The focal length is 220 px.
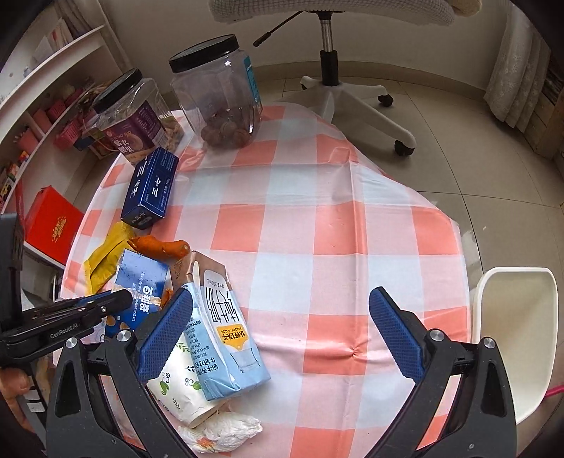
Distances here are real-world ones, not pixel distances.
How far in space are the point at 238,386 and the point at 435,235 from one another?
0.232 meters

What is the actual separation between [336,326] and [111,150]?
140.9cm

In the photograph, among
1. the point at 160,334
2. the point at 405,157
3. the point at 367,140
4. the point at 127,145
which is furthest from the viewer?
the point at 367,140

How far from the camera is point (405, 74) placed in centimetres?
78.2

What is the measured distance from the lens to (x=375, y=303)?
0.327 feet

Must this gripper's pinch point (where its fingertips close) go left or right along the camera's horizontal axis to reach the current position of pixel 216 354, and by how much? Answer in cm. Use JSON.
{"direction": "left", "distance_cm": 4.6}

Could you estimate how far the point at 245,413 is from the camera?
0.145 meters

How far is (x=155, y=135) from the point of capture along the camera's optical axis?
0.278m

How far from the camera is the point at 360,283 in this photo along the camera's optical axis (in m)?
0.186

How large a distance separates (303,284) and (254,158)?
0.180 m

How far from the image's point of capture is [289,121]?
0.313 meters

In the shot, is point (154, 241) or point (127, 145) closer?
point (154, 241)

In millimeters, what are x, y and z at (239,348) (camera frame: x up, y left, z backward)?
(-92, 33, -150)

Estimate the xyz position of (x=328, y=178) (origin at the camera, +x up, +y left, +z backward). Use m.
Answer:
(0.060, -0.053, -0.243)

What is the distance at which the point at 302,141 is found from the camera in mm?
280

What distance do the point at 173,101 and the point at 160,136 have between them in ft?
3.525

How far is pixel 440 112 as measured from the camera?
0.672m

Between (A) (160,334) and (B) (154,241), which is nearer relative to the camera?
(A) (160,334)

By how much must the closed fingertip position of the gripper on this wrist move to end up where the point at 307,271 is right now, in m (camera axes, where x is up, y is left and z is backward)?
(-0.002, -0.023, -0.073)

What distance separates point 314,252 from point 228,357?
0.125 meters

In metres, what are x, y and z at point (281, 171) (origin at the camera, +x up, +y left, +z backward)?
(0.073, 0.001, -0.262)

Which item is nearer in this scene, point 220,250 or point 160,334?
point 160,334

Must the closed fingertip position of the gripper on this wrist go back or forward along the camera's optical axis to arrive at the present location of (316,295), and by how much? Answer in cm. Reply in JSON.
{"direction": "forward", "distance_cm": 6.0}

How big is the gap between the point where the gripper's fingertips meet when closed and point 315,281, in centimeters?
7.4

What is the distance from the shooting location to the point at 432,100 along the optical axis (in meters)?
0.720

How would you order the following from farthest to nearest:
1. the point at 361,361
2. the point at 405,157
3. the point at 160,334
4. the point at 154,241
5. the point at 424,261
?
the point at 405,157 > the point at 154,241 > the point at 424,261 > the point at 361,361 > the point at 160,334

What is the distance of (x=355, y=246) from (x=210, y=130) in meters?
0.254
